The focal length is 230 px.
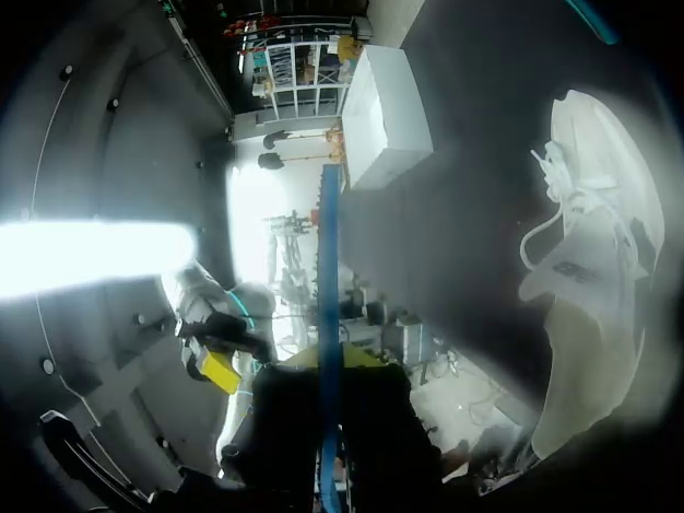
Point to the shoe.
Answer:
[593,290]

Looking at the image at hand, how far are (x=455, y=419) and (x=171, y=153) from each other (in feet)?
17.08

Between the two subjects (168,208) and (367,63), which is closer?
(367,63)

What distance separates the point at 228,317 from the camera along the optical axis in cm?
27.1

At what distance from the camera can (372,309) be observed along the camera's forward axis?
2.45 meters

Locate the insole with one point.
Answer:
(329, 311)

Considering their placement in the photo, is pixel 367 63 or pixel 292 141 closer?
pixel 367 63

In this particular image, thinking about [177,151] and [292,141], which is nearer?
[177,151]

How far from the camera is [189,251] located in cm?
358.3

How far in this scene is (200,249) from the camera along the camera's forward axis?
4109mm

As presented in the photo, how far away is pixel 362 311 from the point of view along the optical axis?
351.3cm

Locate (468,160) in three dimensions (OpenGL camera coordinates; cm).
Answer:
(20.0, 15.2, -30.3)

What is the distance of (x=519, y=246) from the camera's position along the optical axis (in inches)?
9.06

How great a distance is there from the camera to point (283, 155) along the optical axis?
14.754ft

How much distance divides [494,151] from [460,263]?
0.663ft

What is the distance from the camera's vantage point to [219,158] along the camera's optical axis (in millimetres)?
4351

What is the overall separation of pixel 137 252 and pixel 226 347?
3.18 m

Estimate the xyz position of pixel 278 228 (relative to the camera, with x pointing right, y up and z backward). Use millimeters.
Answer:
(-481, 215, -1688)

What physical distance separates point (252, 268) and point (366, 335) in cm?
316.0
